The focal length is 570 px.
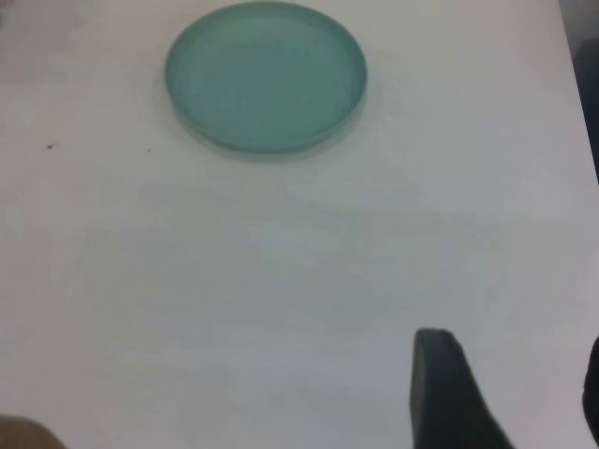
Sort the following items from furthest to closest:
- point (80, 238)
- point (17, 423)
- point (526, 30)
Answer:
point (526, 30)
point (80, 238)
point (17, 423)

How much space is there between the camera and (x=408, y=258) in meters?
0.490

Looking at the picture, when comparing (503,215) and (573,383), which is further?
(503,215)

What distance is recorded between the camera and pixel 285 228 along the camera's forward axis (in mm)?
502

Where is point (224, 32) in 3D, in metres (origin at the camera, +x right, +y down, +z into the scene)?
(-0.076, -0.213, 0.617)

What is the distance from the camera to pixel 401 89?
0.591 meters

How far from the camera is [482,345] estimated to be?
45.2 cm

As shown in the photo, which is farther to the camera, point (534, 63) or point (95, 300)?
point (534, 63)

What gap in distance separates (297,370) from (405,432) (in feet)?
0.296

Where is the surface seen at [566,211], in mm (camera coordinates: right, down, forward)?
(246, -16, 518)

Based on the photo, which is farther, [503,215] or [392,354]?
[503,215]

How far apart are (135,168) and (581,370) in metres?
0.414

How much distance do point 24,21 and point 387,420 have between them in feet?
1.838

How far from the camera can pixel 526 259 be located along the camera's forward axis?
492mm

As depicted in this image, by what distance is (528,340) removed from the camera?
0.455 m

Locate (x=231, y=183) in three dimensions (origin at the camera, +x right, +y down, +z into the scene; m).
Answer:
(-0.058, -0.042, 0.526)

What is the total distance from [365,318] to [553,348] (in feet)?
0.486

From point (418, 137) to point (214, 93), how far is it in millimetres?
208

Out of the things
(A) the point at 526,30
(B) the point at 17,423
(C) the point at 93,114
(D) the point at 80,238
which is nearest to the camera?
(B) the point at 17,423

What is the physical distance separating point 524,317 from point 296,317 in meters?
0.185

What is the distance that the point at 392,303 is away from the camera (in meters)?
0.468

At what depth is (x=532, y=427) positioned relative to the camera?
420mm

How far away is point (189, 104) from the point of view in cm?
56.3
